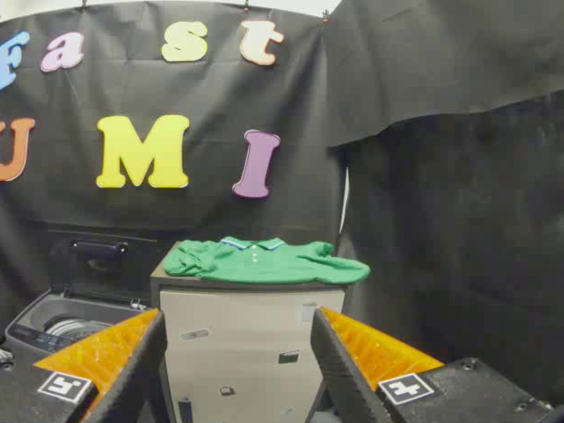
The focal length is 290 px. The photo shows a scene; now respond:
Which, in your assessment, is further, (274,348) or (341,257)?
(341,257)

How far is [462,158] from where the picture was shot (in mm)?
591

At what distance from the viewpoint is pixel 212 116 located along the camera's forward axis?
40.53 inches

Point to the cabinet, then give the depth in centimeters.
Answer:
[242, 378], 50.7 centimeters

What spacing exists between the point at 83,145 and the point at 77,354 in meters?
1.133

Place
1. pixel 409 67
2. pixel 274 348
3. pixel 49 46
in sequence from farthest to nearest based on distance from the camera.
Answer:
pixel 49 46 > pixel 409 67 > pixel 274 348

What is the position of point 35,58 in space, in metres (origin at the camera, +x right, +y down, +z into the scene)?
(-1.081, -0.792, 0.764)

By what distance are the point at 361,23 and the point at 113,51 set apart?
99.4cm

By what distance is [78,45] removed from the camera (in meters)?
0.823

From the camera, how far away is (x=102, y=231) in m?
0.980

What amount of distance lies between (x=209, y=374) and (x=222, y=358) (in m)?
0.060

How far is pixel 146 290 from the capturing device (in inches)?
41.47

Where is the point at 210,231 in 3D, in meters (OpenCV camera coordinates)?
(-0.271, 0.087, 1.092)

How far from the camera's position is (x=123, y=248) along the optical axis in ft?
2.361

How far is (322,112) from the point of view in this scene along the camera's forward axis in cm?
111.0

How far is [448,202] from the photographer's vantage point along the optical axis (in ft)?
2.142

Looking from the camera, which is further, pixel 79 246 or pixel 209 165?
pixel 209 165

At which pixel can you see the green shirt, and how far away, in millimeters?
(264,260), 625 millimeters

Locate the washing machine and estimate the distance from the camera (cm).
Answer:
(64,323), 55.5 cm

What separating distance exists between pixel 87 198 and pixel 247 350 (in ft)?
2.932
